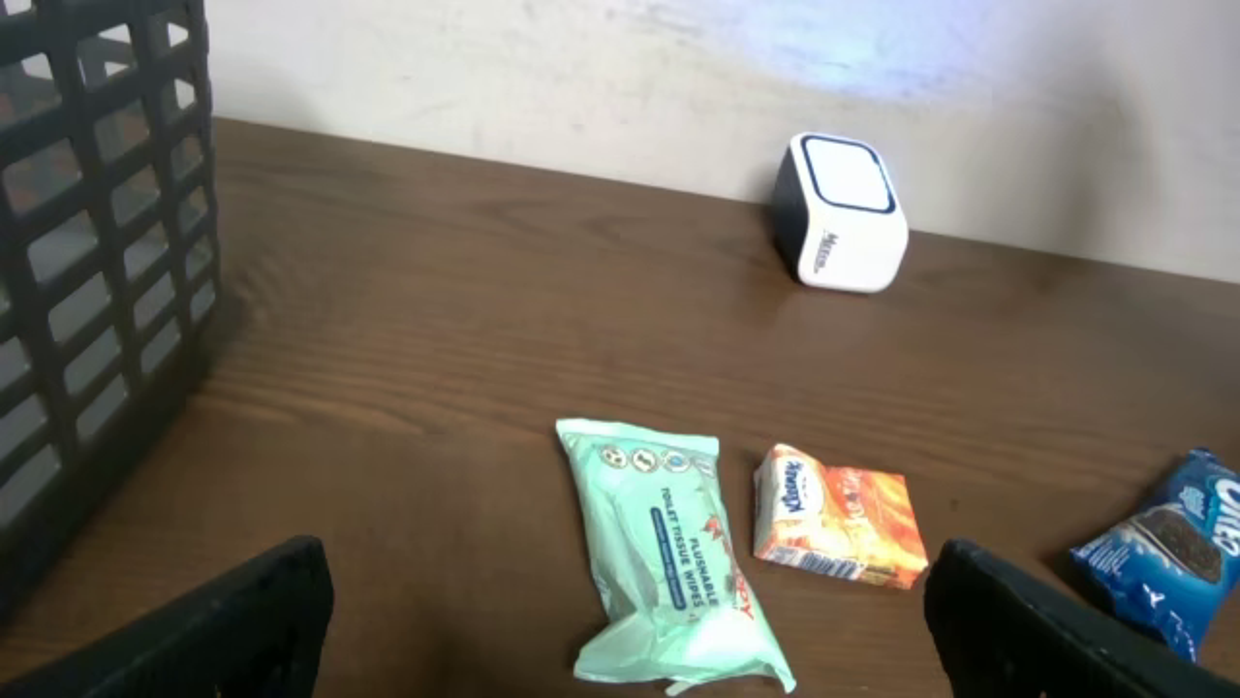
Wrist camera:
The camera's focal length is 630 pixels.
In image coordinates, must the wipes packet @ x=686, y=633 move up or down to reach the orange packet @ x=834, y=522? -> Up.
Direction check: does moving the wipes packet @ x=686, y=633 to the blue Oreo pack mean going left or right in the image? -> Right.
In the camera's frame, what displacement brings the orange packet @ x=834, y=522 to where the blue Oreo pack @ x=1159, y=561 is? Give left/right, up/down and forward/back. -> Right by 0.17 m; down by 0.02 m; forward by 0.02 m.
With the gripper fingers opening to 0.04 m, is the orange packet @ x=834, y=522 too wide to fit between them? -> Yes.
